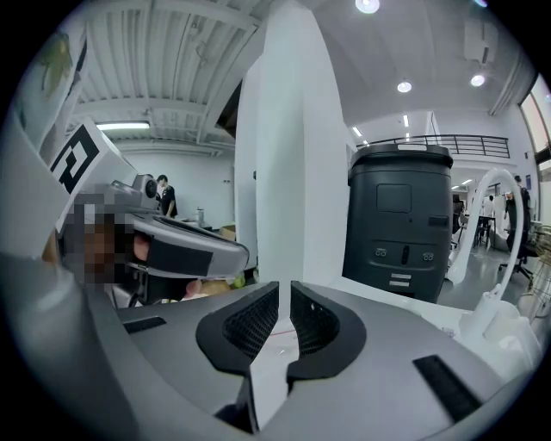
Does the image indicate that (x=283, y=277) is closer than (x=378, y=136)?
Yes

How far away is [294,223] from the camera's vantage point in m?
0.30

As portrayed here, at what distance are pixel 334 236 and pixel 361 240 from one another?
29.1 centimetres

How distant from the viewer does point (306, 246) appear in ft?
0.93

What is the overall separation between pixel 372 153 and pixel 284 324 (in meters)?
0.67

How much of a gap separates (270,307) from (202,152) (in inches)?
167.86

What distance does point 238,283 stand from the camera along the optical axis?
118.0 cm

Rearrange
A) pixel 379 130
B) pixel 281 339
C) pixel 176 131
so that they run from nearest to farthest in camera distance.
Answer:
1. pixel 281 339
2. pixel 176 131
3. pixel 379 130

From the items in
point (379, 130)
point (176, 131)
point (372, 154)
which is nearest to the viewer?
point (372, 154)

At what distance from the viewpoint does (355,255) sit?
1.899ft

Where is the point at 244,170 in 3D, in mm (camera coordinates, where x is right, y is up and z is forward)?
(-334, 454, 1145)

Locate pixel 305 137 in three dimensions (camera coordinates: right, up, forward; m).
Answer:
(0.053, 0.180, 0.254)

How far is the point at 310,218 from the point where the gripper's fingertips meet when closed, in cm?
20.1

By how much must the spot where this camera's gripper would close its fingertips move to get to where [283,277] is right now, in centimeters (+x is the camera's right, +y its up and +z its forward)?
(1.5, -10.8, 23.7)

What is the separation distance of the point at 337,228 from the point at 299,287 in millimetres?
327

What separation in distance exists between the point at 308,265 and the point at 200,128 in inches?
126.78

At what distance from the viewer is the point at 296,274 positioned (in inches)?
11.96

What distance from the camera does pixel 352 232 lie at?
588mm

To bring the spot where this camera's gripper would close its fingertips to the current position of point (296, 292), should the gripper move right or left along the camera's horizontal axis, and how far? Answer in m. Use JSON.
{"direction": "right", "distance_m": 0.019}

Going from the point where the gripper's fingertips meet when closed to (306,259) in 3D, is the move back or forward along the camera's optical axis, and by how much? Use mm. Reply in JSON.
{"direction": "forward", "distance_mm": 182}

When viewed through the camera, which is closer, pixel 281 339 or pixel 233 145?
pixel 281 339

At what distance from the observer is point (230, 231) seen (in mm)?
1445

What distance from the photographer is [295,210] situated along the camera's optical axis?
291 millimetres

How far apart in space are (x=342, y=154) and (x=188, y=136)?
13.402ft

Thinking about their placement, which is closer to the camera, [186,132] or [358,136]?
[186,132]

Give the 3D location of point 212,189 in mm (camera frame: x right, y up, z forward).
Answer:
(-2044, 888, 3562)

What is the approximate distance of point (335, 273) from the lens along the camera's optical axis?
411 mm
